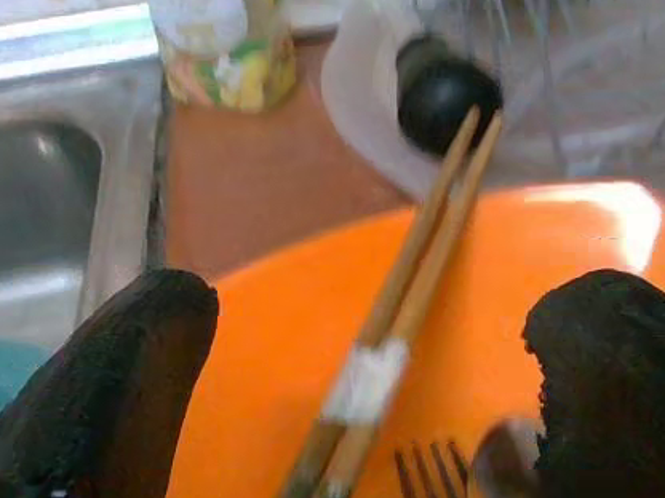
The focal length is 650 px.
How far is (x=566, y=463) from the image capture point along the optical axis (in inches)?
3.59

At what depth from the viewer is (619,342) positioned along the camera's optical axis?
0.270ft

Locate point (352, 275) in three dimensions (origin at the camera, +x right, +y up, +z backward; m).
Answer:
(0.006, -0.008, -0.196)

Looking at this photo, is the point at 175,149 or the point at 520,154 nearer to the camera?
the point at 520,154

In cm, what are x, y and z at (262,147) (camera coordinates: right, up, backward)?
(-4.0, 5.8, -36.6)

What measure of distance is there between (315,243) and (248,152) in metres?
0.18

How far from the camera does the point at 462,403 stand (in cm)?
20.4

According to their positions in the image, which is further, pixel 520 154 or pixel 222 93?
pixel 222 93

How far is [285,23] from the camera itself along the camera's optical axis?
0.38 m

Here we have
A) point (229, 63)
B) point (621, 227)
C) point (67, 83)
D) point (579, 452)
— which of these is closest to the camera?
point (579, 452)

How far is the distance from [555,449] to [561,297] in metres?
0.02

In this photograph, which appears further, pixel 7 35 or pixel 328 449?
pixel 7 35

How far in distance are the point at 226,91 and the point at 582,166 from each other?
0.699ft

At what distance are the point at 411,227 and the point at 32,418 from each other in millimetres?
147

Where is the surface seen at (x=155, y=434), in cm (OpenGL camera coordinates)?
(-2.2, -2.3, -7.9)

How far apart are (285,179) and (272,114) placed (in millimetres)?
71

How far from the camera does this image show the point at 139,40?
456mm

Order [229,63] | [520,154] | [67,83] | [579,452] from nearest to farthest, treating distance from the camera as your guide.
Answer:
1. [579,452]
2. [520,154]
3. [229,63]
4. [67,83]

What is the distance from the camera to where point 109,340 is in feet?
0.25

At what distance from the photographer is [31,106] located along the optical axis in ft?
1.39

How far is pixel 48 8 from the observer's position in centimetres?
46.9

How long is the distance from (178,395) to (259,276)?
98 millimetres

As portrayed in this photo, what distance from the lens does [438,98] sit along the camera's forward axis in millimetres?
281
